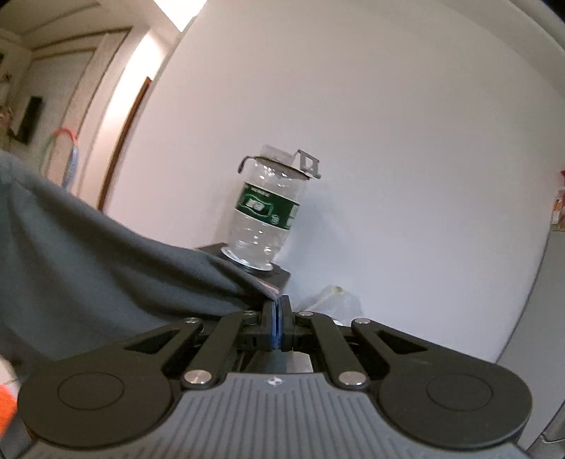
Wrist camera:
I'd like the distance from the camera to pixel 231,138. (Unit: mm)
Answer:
869
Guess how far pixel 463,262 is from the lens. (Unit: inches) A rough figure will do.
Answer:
30
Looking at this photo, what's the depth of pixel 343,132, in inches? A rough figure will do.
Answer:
31
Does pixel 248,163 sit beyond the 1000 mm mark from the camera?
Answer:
No.
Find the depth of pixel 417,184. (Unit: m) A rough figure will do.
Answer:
0.77
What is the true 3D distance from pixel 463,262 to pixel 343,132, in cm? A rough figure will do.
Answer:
62
